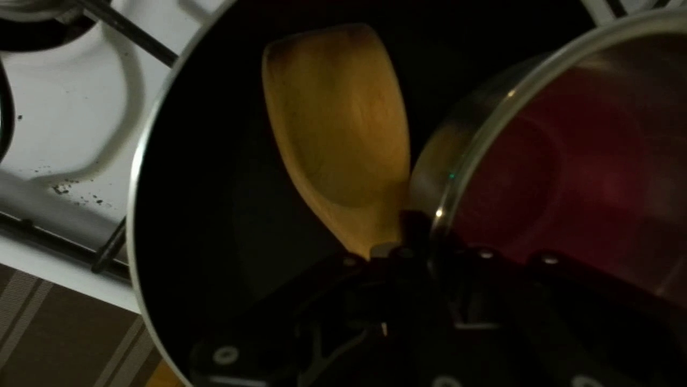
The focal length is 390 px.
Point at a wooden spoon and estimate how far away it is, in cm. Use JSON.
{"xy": [343, 118], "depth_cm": 20.8}
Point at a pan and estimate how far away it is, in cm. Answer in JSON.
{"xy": [214, 209], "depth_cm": 20.3}
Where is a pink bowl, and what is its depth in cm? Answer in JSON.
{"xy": [585, 177], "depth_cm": 22.3}
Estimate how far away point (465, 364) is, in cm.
7.5
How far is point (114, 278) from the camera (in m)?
0.221
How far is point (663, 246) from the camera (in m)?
0.211
